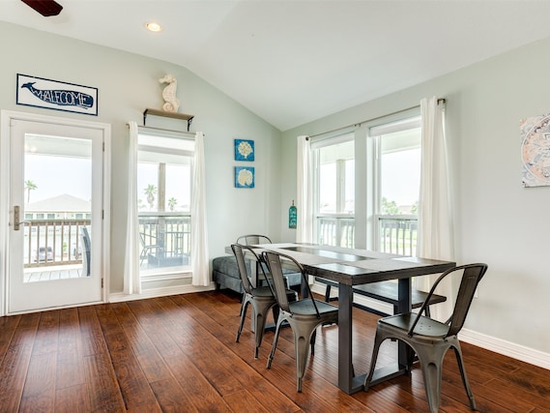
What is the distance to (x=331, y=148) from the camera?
4492mm

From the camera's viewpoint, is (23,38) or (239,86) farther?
(239,86)

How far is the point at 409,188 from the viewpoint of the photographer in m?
3.49

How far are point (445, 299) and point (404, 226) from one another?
3.89 ft

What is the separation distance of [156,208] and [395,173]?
291 centimetres

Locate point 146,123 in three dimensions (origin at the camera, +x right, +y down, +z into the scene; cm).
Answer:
(-162, -104, 412)

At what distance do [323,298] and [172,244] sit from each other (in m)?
2.08

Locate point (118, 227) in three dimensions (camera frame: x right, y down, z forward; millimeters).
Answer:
(-1894, 257, 3944)

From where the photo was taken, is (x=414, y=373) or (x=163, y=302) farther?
(x=163, y=302)

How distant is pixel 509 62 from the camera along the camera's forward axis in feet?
8.79

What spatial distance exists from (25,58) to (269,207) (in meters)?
3.45

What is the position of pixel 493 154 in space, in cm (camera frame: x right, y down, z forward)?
(177, -42, 277)

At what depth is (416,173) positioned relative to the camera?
342cm

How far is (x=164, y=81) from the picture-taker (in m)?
4.16

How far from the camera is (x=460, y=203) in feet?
9.75

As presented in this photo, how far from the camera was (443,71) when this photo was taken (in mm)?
3071

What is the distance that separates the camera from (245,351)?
102 inches

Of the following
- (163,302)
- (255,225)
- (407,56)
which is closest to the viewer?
(407,56)

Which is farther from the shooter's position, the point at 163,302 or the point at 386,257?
the point at 163,302

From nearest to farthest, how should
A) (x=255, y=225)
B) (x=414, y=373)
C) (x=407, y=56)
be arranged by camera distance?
(x=414, y=373) → (x=407, y=56) → (x=255, y=225)

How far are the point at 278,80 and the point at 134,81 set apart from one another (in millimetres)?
1783

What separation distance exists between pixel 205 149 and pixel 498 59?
3336 mm

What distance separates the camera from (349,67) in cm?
342
